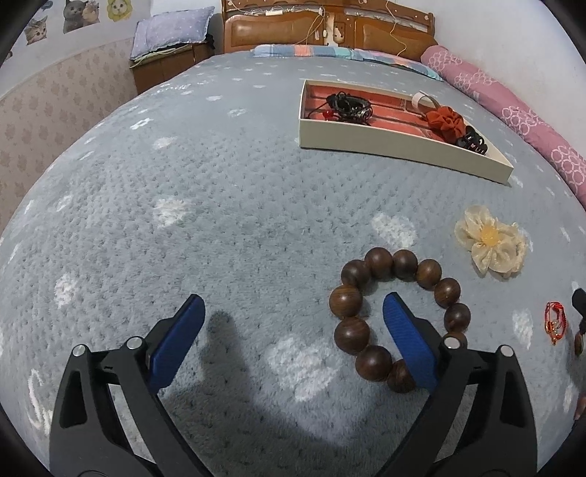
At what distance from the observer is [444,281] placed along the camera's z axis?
0.396 feet

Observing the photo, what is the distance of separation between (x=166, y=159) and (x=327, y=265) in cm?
22.0

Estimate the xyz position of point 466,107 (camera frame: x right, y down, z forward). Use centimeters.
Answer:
(65.1, -47.4, 56.1)

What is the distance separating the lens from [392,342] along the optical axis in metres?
0.112

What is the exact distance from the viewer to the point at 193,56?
1.123 metres

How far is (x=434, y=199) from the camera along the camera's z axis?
0.630ft

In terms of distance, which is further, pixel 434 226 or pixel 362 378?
pixel 434 226

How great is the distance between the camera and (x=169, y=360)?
66 mm

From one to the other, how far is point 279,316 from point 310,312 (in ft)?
0.058

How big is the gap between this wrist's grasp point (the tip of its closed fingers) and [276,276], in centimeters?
1.6

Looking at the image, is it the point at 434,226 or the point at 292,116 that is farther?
the point at 292,116

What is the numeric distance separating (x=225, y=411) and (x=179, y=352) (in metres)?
0.043

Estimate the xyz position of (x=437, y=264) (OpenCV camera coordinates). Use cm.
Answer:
(9.6, 2.0, 12.8)

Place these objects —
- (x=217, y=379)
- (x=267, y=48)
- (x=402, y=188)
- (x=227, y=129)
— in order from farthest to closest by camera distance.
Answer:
(x=267, y=48) → (x=227, y=129) → (x=402, y=188) → (x=217, y=379)

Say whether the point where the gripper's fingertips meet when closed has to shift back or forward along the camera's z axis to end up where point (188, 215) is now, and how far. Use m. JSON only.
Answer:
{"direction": "forward", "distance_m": 0.040}

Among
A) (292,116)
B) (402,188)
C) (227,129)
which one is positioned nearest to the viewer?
(402,188)

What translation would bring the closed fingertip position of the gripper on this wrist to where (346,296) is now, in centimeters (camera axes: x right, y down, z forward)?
(2.9, -0.2, -1.6)

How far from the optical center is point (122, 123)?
1.181 feet

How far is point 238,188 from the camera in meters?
0.193

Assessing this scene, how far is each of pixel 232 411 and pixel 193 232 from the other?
0.125m

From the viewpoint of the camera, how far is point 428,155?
22.5 centimetres

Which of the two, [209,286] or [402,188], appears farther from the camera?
[402,188]

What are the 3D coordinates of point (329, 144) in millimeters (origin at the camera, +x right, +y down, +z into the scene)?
(40, -100, 235)

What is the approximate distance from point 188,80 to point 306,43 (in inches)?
46.41

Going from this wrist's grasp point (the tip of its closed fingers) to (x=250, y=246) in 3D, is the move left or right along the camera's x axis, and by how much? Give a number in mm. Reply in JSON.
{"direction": "left", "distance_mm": 29}

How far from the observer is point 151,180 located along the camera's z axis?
0.199 metres

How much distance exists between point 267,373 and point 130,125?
489 millimetres
